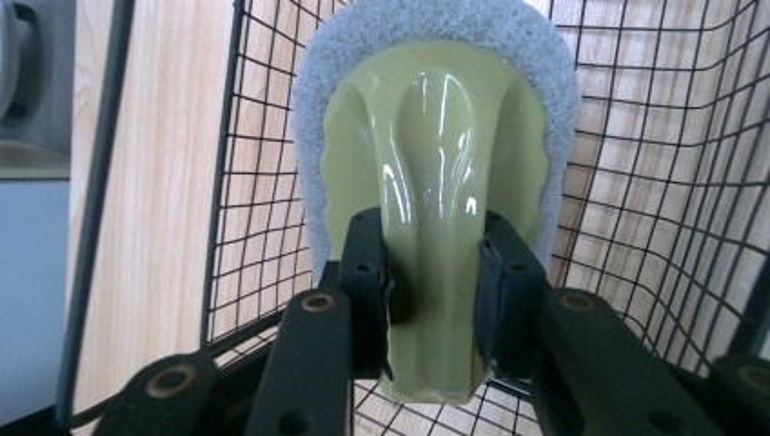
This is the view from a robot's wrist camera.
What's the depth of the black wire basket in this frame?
14.7 centimeters
